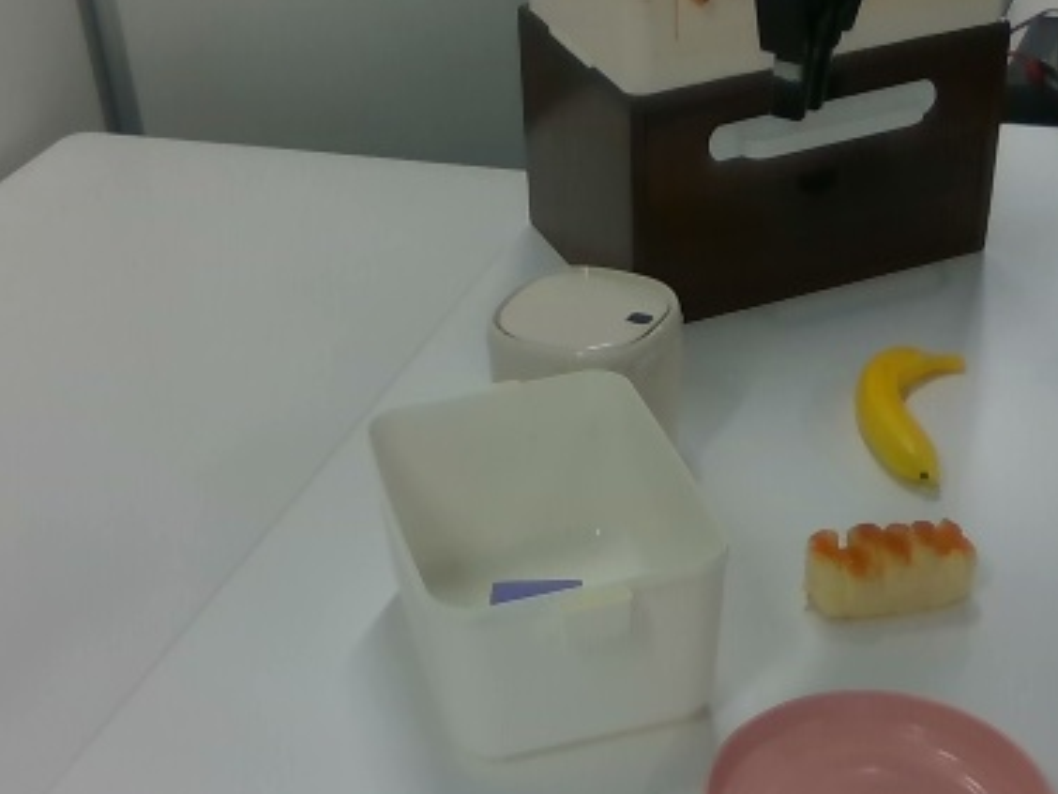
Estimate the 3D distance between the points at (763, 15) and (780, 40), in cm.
2.3
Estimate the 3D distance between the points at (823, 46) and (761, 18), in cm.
7.3
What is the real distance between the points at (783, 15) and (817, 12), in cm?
3.4
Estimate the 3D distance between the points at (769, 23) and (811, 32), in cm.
3.3
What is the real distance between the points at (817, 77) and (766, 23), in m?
0.08
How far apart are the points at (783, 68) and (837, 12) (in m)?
0.05
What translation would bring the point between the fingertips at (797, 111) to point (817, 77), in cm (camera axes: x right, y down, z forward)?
1.2, -2.0, -0.5
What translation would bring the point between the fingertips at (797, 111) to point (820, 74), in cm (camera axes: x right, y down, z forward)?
1.3, -2.1, -0.6
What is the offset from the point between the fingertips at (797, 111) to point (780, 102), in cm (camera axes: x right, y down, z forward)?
-1.4, 0.1, -2.3
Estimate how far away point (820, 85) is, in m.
1.07
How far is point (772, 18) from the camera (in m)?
1.00
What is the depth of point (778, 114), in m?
1.06
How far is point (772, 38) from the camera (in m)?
1.02
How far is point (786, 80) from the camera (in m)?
1.04
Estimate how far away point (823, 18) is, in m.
1.02
